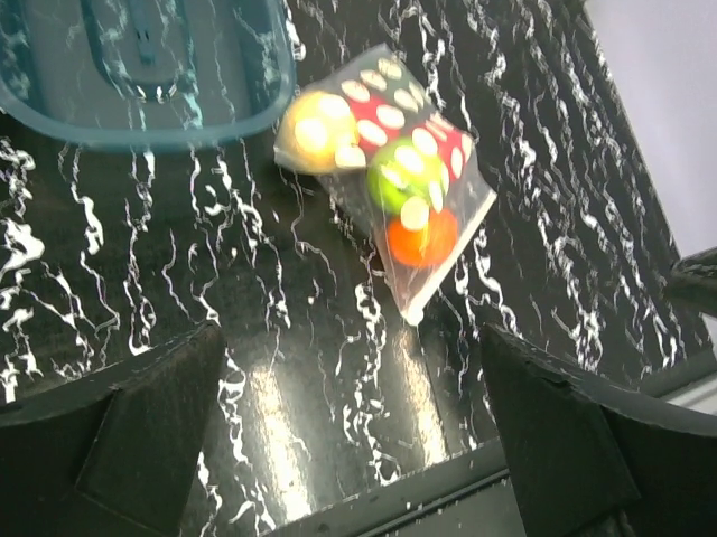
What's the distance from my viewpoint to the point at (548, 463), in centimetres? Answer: 9.6 centimetres.
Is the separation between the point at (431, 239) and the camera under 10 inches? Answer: Nope.
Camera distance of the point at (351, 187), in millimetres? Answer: 460 millimetres.
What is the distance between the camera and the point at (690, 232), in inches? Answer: 28.2 inches.
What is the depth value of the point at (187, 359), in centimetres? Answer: 11.3 centimetres.
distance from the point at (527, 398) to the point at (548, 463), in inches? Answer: 0.6 inches.
